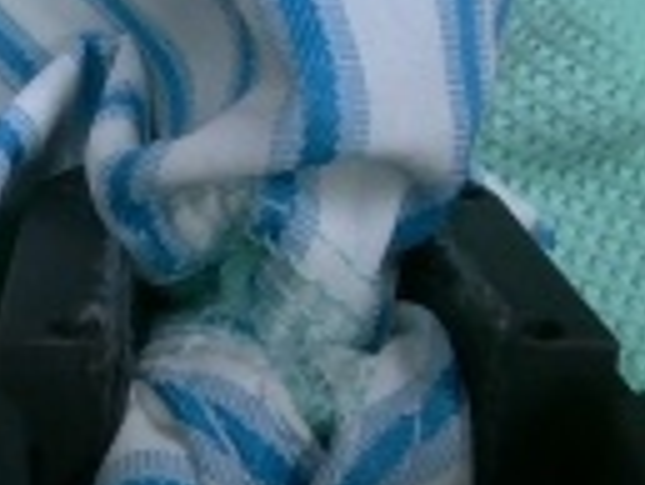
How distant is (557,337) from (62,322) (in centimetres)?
3.5

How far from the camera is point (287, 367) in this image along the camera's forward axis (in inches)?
3.30

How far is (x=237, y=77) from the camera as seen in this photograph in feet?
0.284

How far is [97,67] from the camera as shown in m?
0.093

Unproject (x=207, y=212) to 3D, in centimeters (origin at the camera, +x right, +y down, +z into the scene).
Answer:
(-1.0, -0.2, 8.7)

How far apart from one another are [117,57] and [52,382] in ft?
0.103

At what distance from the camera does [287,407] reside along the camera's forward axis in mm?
82

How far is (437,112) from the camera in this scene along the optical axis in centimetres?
8.5

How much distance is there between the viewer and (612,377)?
80 millimetres

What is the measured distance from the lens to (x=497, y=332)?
0.080m

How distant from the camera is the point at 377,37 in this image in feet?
0.268

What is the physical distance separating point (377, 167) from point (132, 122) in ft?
0.071

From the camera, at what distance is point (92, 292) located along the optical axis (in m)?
0.080

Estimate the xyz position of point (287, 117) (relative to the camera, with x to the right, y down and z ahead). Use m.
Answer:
(-0.003, -0.009, 0.082)

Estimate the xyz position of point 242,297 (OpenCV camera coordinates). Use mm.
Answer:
(-7, 4, 87)
